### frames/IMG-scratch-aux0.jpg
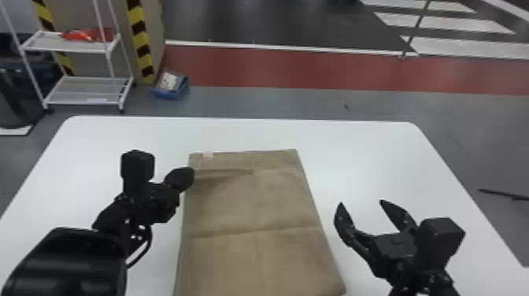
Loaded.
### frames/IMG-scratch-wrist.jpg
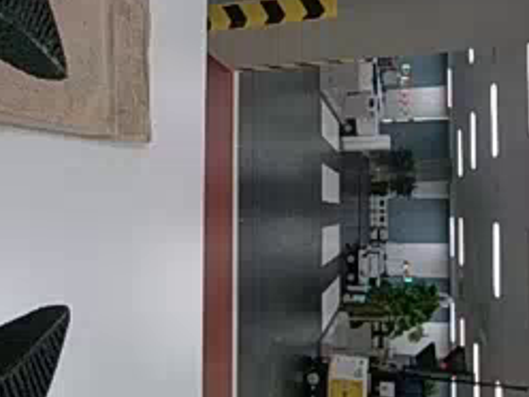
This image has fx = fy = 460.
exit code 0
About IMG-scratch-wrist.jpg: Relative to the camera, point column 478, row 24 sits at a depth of 2.30 metres.
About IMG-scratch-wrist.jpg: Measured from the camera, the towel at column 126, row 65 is 0.44 metres away.
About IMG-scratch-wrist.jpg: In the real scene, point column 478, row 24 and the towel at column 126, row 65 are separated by 2.33 metres, point to point.
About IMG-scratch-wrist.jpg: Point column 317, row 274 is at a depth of 6.23 metres.
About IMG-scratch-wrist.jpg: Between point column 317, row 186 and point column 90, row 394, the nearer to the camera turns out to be point column 90, row 394.
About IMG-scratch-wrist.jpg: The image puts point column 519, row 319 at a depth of 6.71 metres.
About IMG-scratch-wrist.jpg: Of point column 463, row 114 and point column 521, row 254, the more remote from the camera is point column 463, row 114.
